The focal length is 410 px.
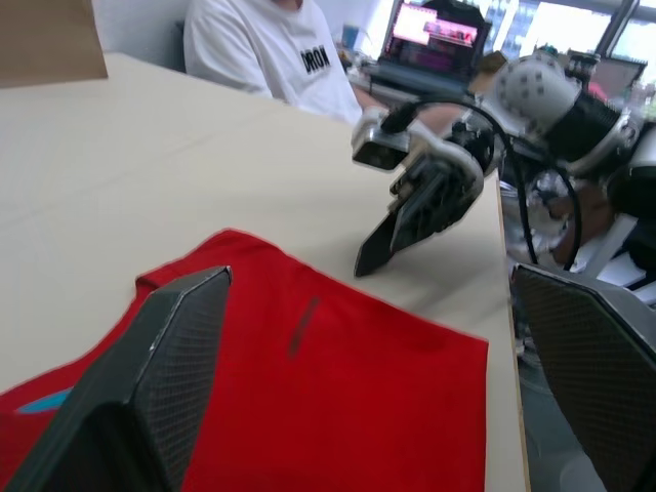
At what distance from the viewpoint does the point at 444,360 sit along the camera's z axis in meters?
0.271

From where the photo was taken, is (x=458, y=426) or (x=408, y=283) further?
(x=408, y=283)

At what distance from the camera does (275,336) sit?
0.256 m

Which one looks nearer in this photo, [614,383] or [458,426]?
[614,383]

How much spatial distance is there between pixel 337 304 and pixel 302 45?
80.7 cm

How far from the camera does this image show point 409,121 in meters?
0.319

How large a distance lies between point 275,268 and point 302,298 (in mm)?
39

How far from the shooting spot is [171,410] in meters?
0.063

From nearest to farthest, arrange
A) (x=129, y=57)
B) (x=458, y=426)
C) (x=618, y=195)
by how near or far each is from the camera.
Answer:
1. (x=458, y=426)
2. (x=618, y=195)
3. (x=129, y=57)

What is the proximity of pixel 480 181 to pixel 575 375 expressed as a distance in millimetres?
262

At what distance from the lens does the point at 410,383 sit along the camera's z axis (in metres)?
0.247

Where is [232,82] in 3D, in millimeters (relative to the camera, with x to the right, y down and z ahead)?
(-206, -356, 877)

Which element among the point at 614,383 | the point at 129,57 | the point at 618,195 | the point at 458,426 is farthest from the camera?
the point at 129,57

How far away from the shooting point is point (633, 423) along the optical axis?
6.1 centimetres

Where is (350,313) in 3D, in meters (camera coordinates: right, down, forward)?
(0.017, 0.049, 0.290)

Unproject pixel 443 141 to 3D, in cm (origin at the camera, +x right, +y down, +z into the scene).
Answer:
(9.0, -7.9, 30.8)

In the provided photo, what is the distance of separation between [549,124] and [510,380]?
20.4 centimetres

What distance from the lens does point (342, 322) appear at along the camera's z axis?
0.922 ft

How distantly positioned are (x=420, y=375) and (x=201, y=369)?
0.204m

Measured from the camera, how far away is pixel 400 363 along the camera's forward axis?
260mm

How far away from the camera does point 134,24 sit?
2.672ft

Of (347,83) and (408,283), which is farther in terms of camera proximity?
(347,83)

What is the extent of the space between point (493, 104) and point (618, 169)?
11.4 centimetres
